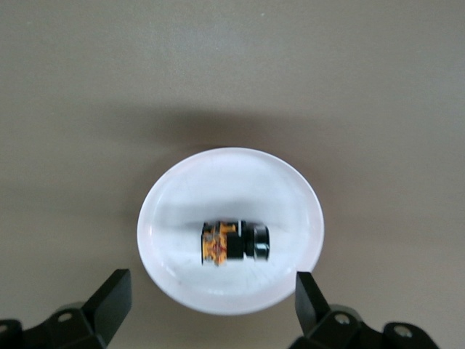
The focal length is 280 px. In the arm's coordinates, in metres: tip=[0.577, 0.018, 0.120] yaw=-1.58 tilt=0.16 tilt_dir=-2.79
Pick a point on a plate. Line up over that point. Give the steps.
Plate: pixel (225, 185)
Going straight down, the gripper lands at: (215, 201)
Offset right in the picture ~ 0.011 m
Offset up in the picture ~ 0.018 m
Picture right, in the arm's axes = (cos(yaw), sin(yaw)) = (cos(-1.58), sin(-1.58)) = (-0.009, -1.000)
Picture up, in the arm's axes = (-sin(yaw), cos(yaw)) = (1.000, -0.009)
Move = offset right * picture right + offset up * picture up = 0.011 * (-0.009, -1.000) + 0.018 * (1.000, -0.009) = (0.018, -0.011) m
Goal = tip + move = (0.577, 0.018) + (0.018, -0.011) = (0.595, 0.007) m
Length of the move = sqrt(0.018**2 + (-0.011)**2) = 0.021 m
Lined up before the move (within 0.02 m)? 0.021 >= 0.02, so no
